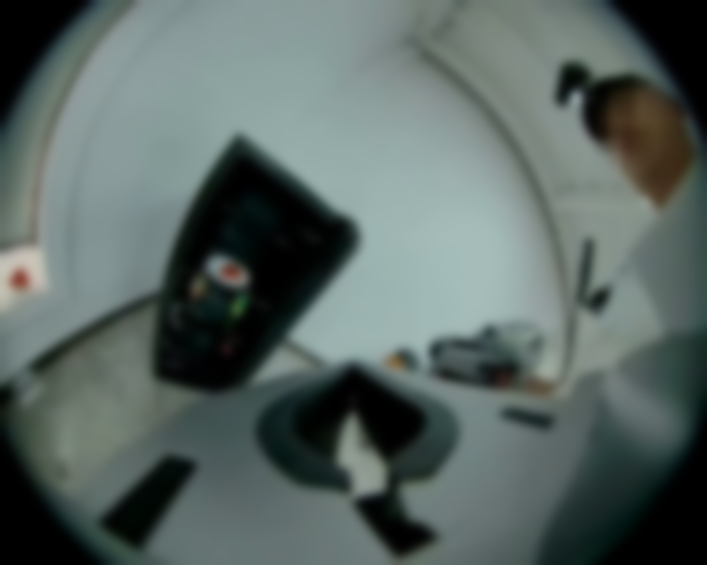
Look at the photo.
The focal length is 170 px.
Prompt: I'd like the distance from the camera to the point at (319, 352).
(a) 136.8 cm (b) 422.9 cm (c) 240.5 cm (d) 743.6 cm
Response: a

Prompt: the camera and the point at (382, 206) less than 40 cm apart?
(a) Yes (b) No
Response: b

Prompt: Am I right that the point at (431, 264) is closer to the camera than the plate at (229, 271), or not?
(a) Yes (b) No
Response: b

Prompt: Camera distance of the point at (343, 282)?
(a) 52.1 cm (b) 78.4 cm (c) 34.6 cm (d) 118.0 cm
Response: d

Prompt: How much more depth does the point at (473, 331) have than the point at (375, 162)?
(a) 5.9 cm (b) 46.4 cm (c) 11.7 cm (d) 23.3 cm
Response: b

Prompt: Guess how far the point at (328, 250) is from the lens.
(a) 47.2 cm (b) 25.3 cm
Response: a

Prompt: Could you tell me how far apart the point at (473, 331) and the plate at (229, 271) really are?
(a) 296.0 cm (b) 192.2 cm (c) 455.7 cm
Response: b

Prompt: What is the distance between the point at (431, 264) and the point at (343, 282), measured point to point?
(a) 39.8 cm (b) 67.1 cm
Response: b

